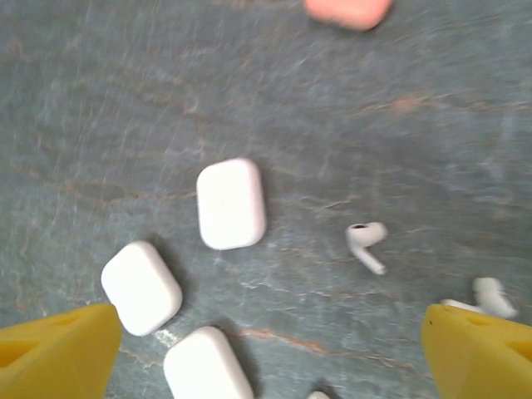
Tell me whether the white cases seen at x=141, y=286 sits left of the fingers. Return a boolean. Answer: True
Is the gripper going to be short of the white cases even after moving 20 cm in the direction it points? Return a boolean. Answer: False
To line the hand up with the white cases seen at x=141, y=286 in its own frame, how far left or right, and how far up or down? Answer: 8.5 cm left; 7.4 cm down
